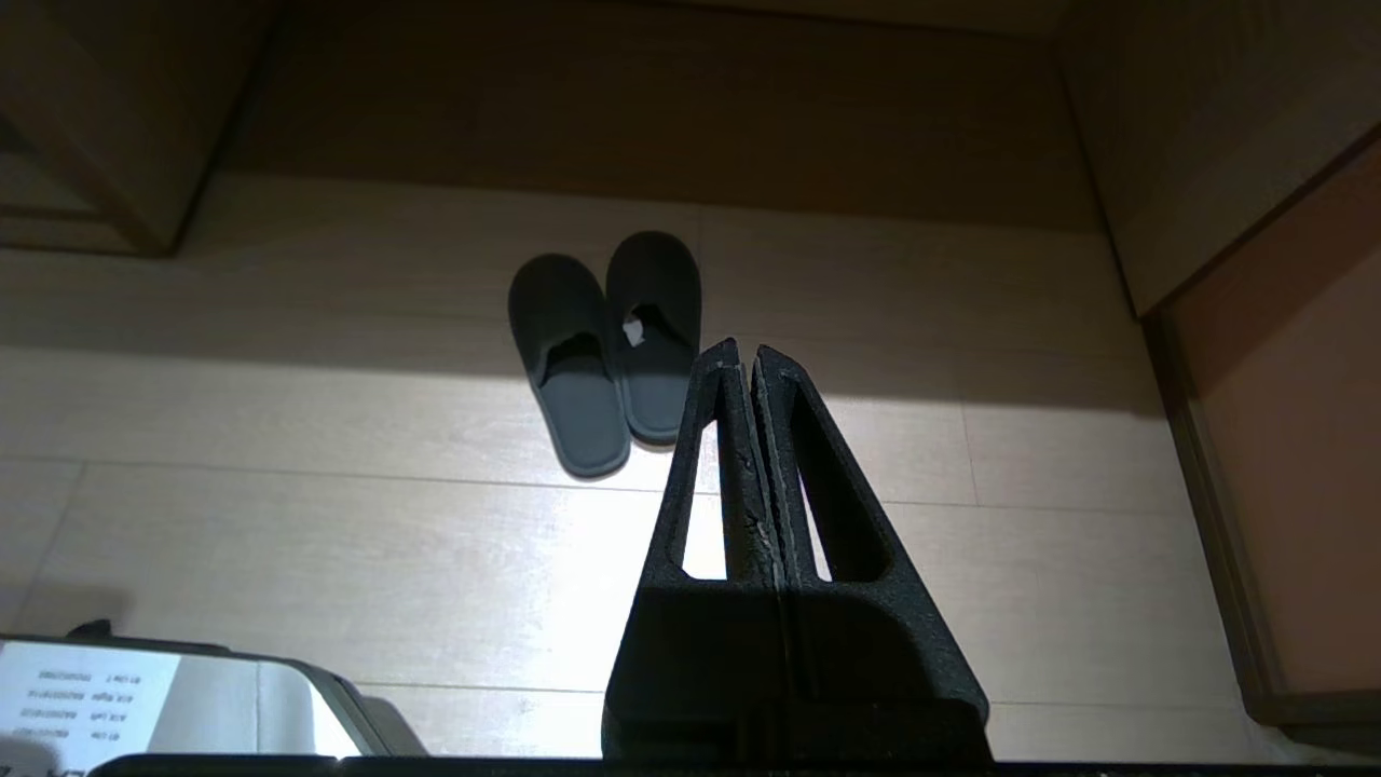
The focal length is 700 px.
Prompt: How wide does the slipper at (558, 314) measure?
a: 0.229 m
b: 0.091 m
c: 0.145 m
Response: b: 0.091 m

